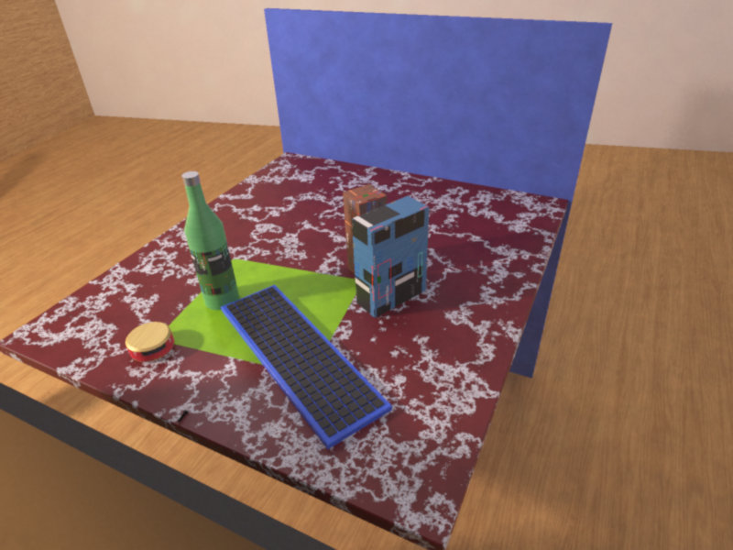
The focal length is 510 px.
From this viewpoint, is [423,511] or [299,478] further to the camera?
[299,478]

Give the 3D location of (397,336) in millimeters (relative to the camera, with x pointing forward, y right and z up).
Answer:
(1018, 61, -124)

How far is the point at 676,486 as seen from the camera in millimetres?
1521

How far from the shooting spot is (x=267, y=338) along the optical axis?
3.287 ft

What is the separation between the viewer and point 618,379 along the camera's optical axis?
1.864 m

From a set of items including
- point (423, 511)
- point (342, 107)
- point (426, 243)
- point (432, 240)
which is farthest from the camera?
point (342, 107)

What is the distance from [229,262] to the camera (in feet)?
3.515

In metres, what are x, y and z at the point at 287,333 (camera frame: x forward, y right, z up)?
(1.013, -0.158, -0.116)

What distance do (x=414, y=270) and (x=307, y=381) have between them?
33.4 cm

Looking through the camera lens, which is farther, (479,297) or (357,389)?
(479,297)

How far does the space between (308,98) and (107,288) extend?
34.32 inches

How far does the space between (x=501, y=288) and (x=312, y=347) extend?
0.448m

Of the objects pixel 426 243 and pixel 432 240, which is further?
pixel 432 240

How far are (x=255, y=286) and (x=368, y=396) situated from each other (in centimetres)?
43.5

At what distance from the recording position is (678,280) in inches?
91.83

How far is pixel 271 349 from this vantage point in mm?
981

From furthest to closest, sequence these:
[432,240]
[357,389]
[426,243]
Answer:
1. [432,240]
2. [426,243]
3. [357,389]

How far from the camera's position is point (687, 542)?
4.558 ft

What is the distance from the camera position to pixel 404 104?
1.520 m

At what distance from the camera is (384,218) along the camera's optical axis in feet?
3.213

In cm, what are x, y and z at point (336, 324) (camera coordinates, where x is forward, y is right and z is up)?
(105.6, -6.2, -10.2)

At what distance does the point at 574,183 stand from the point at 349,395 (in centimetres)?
94.1

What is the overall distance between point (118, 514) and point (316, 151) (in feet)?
4.753
